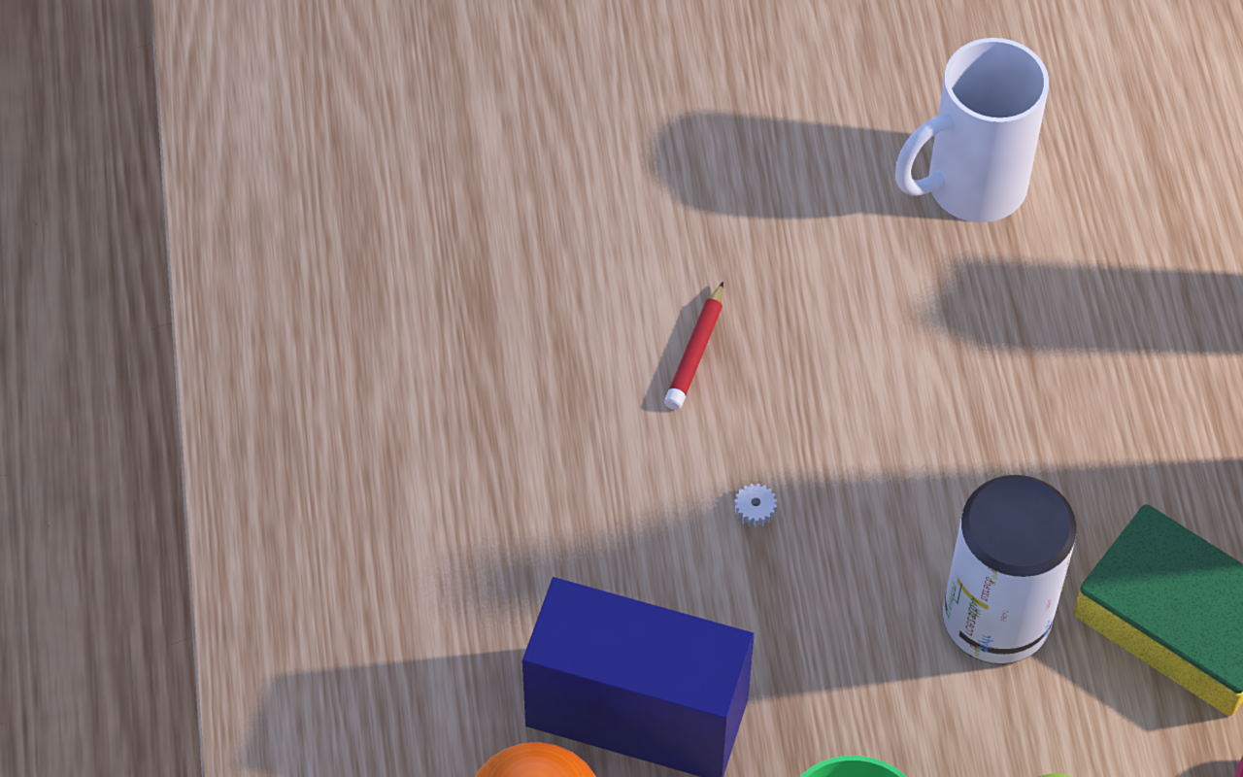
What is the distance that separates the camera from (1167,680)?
6.089 feet

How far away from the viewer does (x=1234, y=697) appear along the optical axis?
1.821 metres

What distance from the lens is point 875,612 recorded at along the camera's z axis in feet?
6.163

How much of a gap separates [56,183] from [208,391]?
99.4 centimetres

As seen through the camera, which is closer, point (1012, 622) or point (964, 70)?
point (1012, 622)

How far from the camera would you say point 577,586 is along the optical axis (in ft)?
5.857

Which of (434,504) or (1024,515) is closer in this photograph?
(1024,515)

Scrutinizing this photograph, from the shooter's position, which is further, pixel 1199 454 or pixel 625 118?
pixel 625 118

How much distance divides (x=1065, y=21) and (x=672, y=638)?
0.589 m

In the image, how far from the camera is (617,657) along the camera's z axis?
5.781ft

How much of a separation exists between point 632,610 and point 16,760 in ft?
3.216

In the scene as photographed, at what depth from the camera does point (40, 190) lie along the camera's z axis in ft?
9.481

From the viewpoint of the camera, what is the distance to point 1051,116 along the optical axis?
2.070m

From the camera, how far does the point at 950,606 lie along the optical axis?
6.051 ft

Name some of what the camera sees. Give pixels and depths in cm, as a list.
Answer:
- gear (752, 511): 190.4 cm
- block (636, 678): 175.5 cm

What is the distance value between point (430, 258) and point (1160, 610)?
0.523 metres

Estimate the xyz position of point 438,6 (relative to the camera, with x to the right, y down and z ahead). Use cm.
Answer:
(-12.5, -26.1, 211.5)

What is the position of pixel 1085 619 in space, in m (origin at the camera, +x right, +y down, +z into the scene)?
(0.280, 0.139, 1.869)
